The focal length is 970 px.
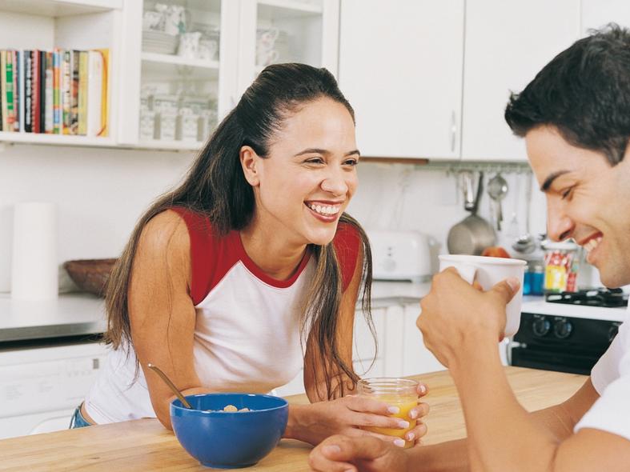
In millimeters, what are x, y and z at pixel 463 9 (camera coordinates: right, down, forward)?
(616, -944, 4022)

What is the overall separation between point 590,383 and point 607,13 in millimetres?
2491

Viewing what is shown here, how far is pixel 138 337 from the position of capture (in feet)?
5.70

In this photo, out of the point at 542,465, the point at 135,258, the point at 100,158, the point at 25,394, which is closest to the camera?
the point at 542,465

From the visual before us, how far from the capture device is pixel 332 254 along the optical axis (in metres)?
1.98

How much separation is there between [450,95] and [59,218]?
5.40ft

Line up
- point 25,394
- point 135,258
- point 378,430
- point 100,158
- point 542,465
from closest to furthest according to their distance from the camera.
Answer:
point 542,465
point 378,430
point 135,258
point 25,394
point 100,158

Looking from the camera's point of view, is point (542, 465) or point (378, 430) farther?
point (378, 430)

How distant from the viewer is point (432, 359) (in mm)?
3801

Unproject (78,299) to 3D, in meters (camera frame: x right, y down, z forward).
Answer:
(-0.82, 0.22, 3.38)

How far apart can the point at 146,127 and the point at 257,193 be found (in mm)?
1618

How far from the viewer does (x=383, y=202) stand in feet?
15.6

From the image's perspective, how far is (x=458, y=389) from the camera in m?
1.17

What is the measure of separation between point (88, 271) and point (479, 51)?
1.81 metres

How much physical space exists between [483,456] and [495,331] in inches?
5.9

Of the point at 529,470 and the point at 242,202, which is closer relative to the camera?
the point at 529,470

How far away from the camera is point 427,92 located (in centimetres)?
403

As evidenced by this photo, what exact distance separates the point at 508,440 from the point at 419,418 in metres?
0.41

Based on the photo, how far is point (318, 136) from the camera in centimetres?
184

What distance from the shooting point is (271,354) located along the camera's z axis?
6.38ft

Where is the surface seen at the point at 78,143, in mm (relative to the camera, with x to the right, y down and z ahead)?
(-788, -308, 3269)

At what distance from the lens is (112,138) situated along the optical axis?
11.0 feet
